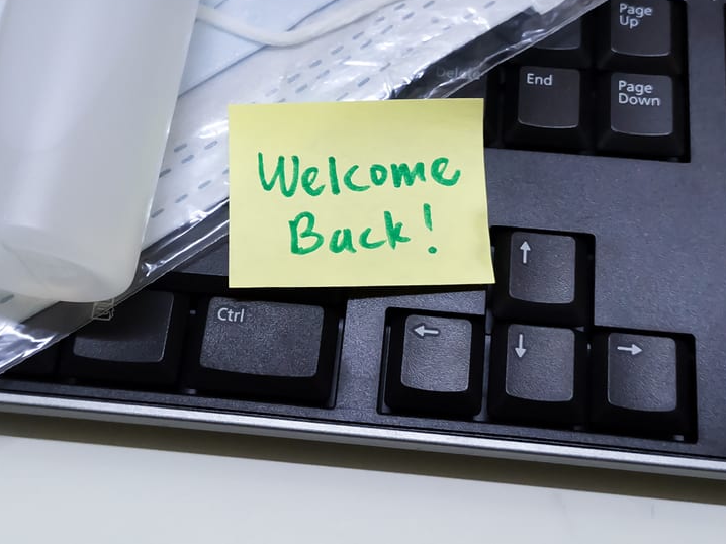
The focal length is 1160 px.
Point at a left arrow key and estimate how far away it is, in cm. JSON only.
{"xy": [435, 366], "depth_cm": 21.0}
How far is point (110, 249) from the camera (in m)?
0.20
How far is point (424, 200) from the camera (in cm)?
22.7
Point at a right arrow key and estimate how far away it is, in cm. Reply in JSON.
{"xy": [641, 385], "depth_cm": 20.9}
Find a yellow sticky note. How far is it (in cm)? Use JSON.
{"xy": [358, 195], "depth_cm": 22.7}
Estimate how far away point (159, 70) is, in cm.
21.4
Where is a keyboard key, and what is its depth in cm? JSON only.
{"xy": [267, 350], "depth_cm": 21.1}
